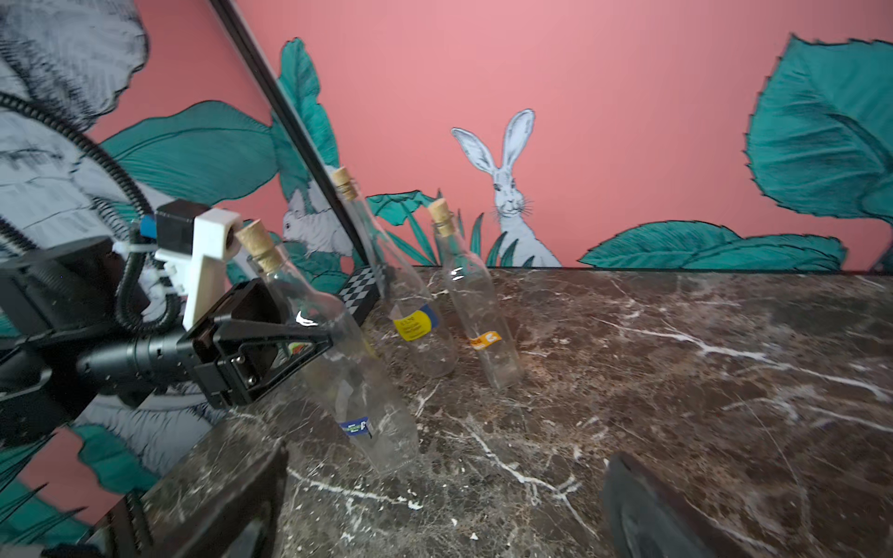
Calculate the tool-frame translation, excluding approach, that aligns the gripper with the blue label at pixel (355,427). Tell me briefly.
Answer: Move 8.9 centimetres left and 16.8 centimetres down.
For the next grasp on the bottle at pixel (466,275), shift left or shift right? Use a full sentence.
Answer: To grasp the bottle at pixel (466,275), the jaws have to slide right.
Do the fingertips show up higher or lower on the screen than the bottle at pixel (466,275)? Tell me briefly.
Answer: The fingertips are lower in the picture.
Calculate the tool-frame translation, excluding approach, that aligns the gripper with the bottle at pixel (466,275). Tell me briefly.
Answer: Move the gripper 2.6 centimetres right and 6.5 centimetres down.
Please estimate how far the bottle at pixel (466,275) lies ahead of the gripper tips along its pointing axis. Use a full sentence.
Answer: Along the tool axis, the bottle at pixel (466,275) sits beyond the tool tip by 27.1 centimetres.
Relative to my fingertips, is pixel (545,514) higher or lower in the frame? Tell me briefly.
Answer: Pixel (545,514) is lower in the frame.
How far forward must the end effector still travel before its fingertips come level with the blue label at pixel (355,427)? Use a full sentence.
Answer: The approach depth from the fingertips to the blue label at pixel (355,427) is about 15.8 centimetres.
